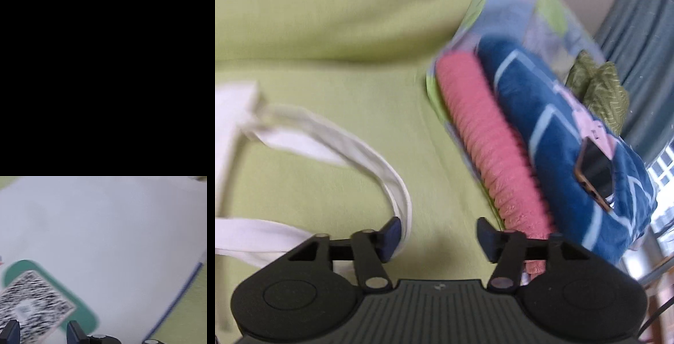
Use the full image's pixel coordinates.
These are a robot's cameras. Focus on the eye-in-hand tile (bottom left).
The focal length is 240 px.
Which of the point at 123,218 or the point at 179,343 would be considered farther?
the point at 123,218

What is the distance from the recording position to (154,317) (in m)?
0.183

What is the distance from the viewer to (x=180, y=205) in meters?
0.262

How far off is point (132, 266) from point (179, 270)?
1.72 inches

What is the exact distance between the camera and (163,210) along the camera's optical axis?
261 millimetres

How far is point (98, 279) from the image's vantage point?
214 mm

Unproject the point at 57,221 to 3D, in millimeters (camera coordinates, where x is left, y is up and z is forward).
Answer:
(53, 45, 275)

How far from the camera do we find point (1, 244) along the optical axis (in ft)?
0.865

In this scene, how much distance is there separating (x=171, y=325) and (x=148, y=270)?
0.179 ft

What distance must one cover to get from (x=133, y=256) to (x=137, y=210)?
0.220ft

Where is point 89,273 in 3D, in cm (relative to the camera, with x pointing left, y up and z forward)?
(1.3, -1.2, 21.9)

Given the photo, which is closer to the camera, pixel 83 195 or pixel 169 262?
pixel 169 262

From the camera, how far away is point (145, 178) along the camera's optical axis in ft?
0.986

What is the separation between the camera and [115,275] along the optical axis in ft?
0.704

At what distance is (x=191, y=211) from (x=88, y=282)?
0.469 ft

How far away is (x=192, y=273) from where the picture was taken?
0.207 meters

